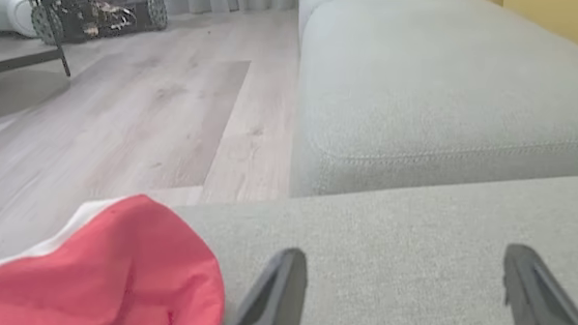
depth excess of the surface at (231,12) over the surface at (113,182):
2.3 m.
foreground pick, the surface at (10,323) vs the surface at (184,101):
The surface at (10,323).
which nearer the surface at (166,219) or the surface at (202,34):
The surface at (166,219).
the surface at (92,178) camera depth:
1.4 m.
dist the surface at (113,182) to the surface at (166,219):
1.2 m.
